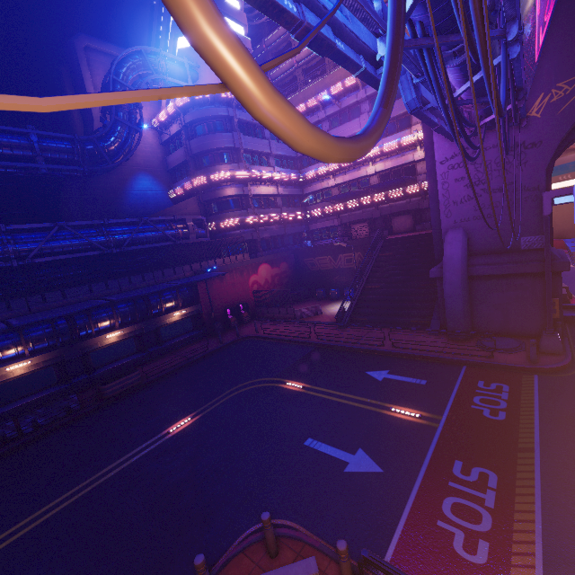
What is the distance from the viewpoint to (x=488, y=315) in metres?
16.2

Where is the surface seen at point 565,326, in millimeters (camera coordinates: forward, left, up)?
(16000, -15475, -2175)

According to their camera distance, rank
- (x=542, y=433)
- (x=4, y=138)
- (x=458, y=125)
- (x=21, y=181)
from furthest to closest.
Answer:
(x=21, y=181)
(x=4, y=138)
(x=542, y=433)
(x=458, y=125)

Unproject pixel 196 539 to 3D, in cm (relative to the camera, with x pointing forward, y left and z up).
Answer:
(772, 245, -677)

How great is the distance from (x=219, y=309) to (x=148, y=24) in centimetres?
3118

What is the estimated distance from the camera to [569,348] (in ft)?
44.0

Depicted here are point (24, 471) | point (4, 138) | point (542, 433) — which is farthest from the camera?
point (4, 138)

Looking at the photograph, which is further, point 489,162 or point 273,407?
point 489,162

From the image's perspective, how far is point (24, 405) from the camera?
16.8m

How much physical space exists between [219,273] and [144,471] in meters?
14.1

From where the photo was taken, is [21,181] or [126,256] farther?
[21,181]

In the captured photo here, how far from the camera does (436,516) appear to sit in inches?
284

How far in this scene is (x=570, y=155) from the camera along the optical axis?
31.4m

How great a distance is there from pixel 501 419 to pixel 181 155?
33650 millimetres

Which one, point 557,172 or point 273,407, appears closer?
point 273,407

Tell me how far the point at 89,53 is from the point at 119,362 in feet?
97.1

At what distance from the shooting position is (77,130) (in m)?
30.5

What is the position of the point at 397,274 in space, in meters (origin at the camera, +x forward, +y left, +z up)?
(23.66, -9.06, 1.07)

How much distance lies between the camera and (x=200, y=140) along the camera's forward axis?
2869cm

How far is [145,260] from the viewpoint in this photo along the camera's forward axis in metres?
24.2

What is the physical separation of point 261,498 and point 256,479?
2.55 ft

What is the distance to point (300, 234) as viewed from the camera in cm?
3781

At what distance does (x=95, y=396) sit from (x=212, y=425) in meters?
8.63
